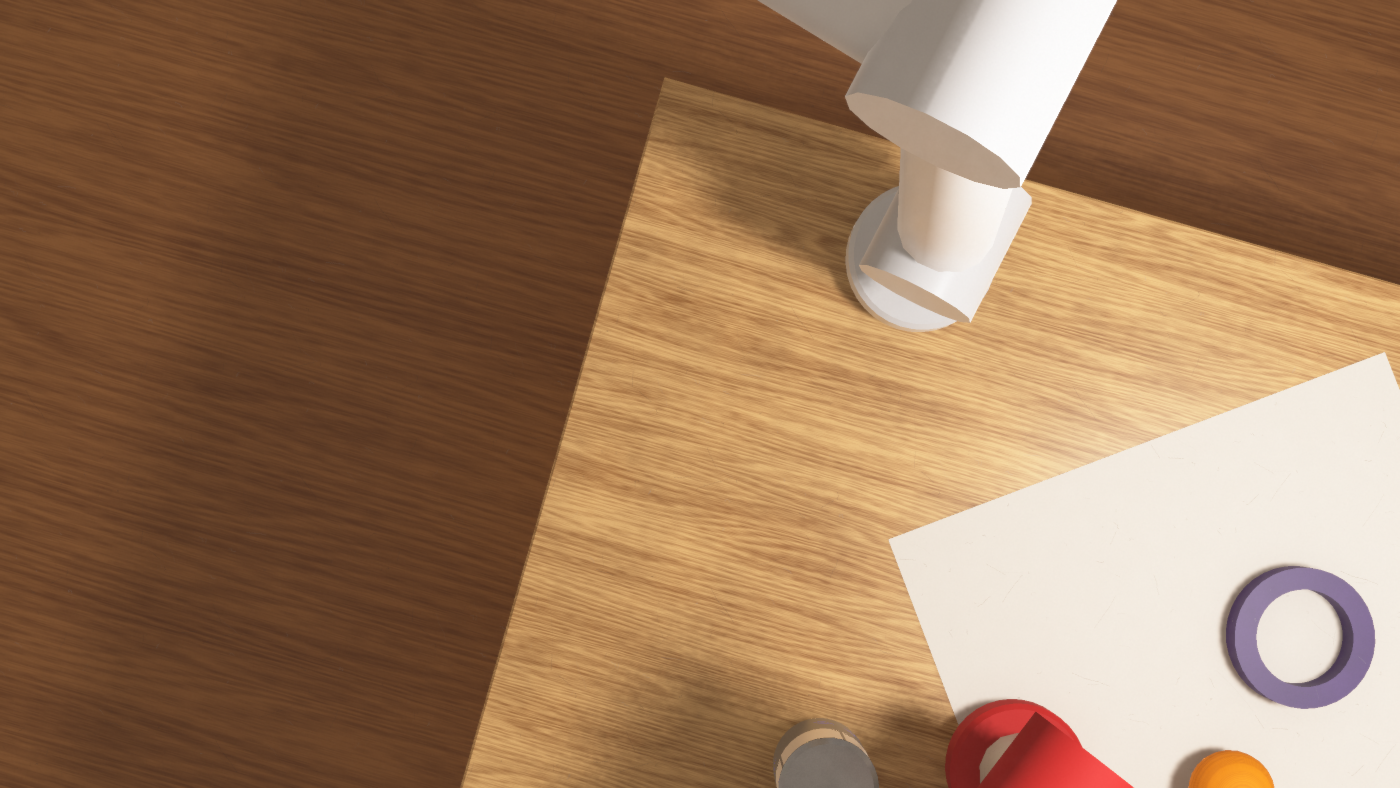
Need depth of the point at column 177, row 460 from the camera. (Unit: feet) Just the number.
6.9

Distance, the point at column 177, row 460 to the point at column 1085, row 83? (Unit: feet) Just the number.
3.8

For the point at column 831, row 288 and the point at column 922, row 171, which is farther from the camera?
point at column 831, row 288

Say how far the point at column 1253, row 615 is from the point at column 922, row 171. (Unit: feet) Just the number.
2.0

